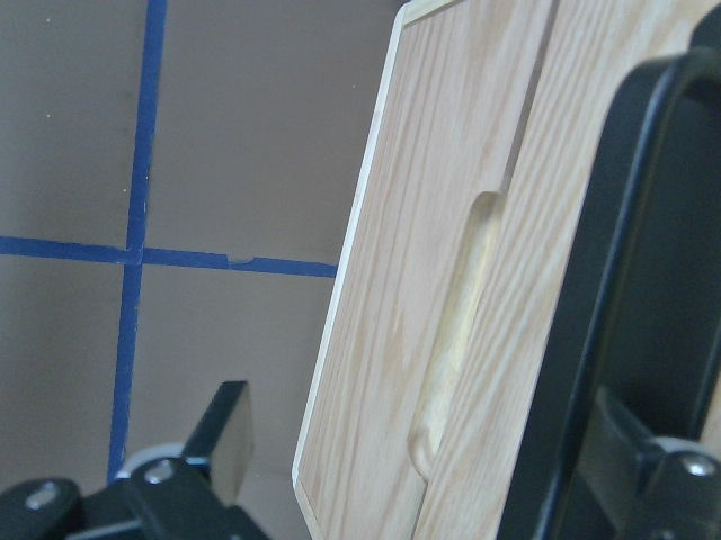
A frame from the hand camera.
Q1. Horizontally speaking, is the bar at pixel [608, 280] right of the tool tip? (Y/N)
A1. Y.

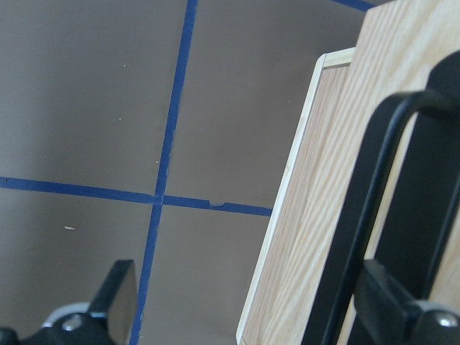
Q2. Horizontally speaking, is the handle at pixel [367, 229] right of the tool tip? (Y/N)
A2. Y.

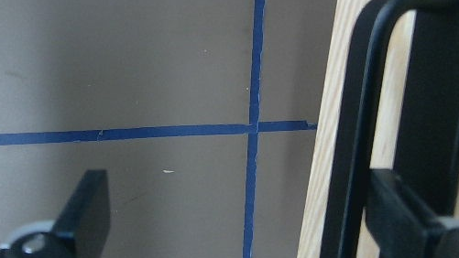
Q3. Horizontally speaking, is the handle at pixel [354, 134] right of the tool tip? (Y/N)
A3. Y.

